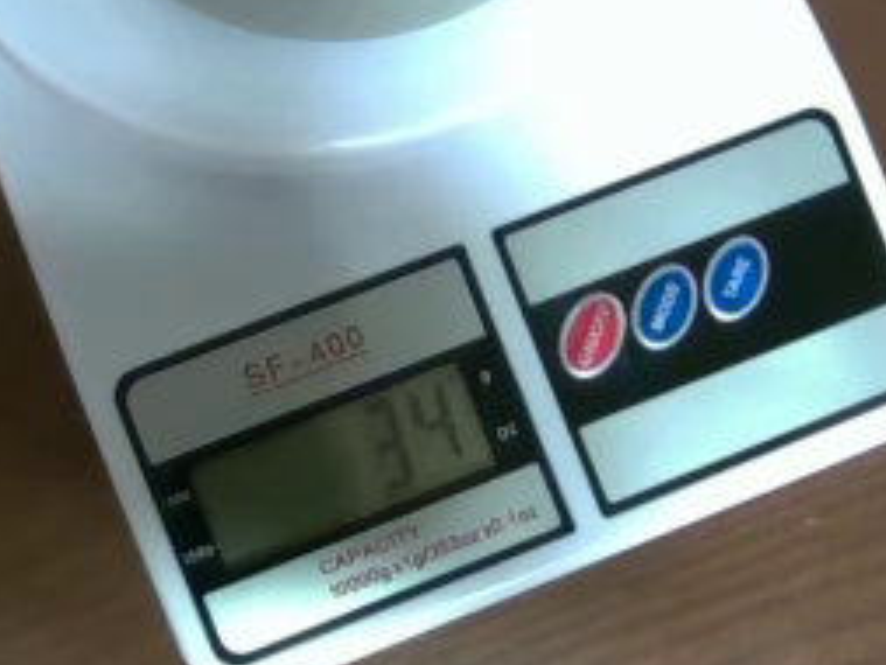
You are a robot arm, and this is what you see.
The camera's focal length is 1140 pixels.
Operator: What's the depth of the display in this frame?
A) 20.2 cm
B) 11.5 cm
C) 6.5 cm
D) 3.7 cm
Robot: A)
Operator: What's the depth of the scale in this frame?
A) 20.5 cm
B) 79.5 cm
C) 40.3 cm
D) 156.7 cm
Robot: A)
Operator: Judging by the image, how wide do you think the display is? Give it in centimetres.
Robot: 2.0 cm
Operator: Sanity check: how long is the display really?
A) 5.1 cm
B) 9.5 cm
Robot: A)
